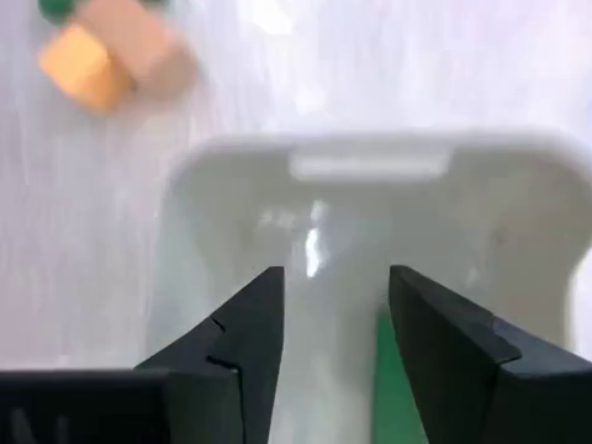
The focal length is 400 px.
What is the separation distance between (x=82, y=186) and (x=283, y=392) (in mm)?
160

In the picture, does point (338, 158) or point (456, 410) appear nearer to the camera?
point (456, 410)

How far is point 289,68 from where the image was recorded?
22.0 cm

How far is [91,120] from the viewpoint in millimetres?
237

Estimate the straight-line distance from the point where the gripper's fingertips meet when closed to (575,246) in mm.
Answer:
73

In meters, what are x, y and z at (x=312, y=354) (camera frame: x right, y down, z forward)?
(0.008, 0.064, 0.194)

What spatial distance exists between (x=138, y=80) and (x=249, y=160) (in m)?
0.095

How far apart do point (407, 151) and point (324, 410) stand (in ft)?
0.435

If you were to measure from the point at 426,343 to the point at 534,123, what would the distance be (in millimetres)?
160

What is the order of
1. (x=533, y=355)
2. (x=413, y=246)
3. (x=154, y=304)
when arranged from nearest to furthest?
(x=533, y=355)
(x=154, y=304)
(x=413, y=246)

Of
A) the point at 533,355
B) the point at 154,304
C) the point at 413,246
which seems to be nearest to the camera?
the point at 533,355

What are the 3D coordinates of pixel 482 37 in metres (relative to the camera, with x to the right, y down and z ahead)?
(0.098, -0.096, 0.204)

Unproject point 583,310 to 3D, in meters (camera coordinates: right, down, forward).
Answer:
(0.131, 0.040, 0.178)

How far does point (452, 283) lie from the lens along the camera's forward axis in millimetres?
189

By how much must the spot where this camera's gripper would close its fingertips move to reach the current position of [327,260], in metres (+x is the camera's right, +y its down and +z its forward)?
(0.002, 0.002, 0.092)

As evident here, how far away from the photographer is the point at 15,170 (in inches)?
9.52

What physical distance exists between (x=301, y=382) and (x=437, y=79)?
167 millimetres

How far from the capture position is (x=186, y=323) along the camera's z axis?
0.508 ft

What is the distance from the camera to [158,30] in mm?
204

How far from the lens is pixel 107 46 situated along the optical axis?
8.14 inches

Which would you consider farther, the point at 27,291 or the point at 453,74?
the point at 27,291

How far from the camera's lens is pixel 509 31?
202mm

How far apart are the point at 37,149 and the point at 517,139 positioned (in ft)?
0.878

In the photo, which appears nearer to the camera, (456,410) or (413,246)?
(456,410)

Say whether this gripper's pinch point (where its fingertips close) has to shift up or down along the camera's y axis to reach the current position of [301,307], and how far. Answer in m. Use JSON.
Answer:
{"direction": "down", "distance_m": 0.025}

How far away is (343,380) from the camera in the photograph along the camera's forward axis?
190mm

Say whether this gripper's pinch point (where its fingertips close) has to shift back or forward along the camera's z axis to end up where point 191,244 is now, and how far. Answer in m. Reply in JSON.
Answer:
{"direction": "forward", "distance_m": 0.048}
